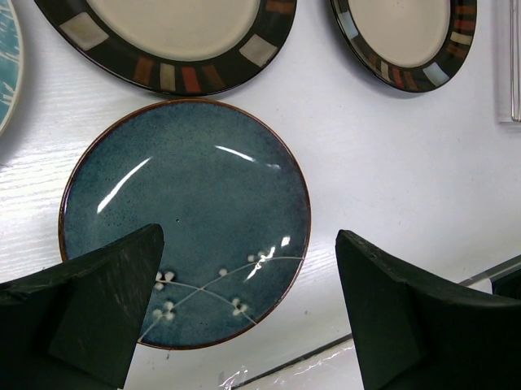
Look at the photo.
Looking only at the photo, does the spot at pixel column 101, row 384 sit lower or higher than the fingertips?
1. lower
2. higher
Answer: 1.
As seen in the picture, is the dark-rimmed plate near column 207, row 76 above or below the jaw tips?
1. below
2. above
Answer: 2.
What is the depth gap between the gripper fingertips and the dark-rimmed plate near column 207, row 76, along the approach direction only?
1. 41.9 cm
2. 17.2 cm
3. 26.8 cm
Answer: 2.
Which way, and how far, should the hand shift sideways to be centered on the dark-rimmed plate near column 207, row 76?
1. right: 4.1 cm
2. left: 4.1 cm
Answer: 2.
